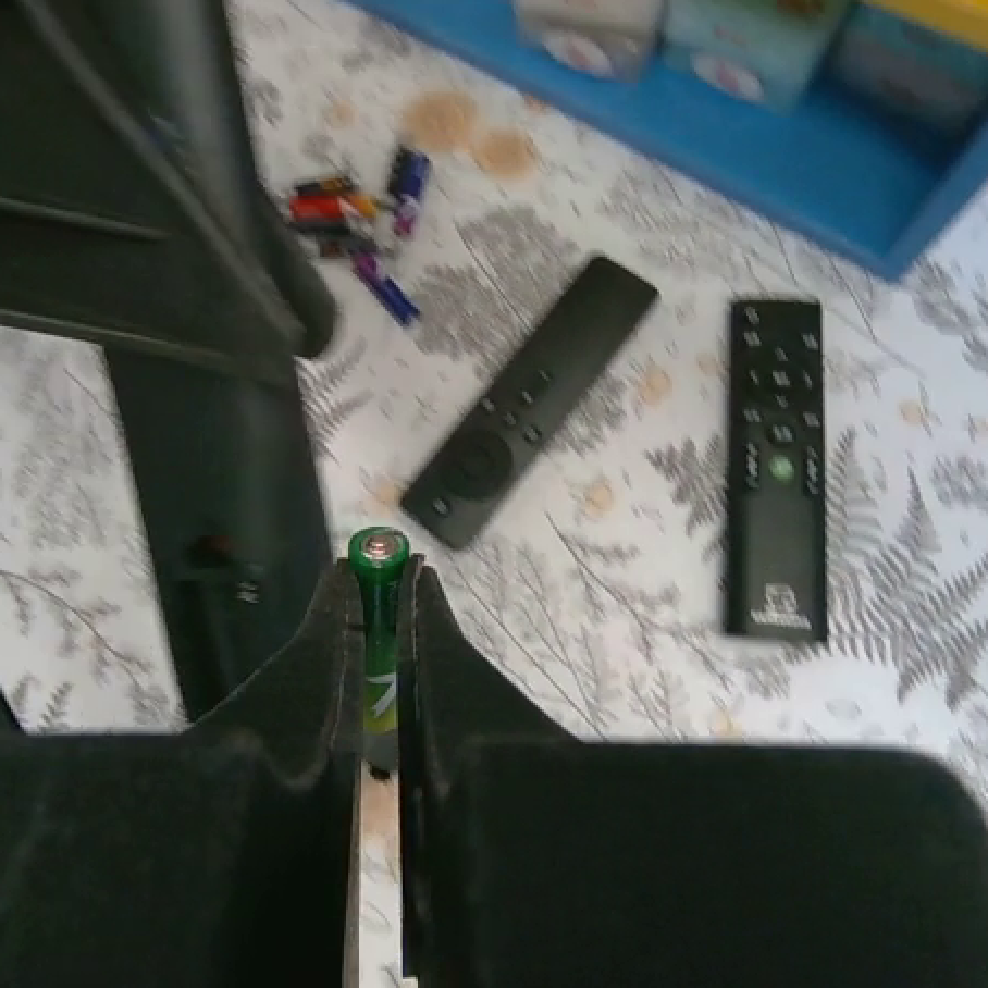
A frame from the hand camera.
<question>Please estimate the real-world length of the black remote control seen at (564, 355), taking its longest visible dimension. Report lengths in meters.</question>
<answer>0.148 m.</answer>
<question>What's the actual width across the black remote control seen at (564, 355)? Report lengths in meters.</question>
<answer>0.035 m.</answer>
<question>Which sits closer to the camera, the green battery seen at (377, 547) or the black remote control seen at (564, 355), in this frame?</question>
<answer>The green battery.</answer>
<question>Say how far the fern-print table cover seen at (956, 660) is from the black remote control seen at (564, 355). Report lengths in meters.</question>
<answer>0.202 m.</answer>
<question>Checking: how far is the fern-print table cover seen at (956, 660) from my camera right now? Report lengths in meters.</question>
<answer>0.341 m.</answer>
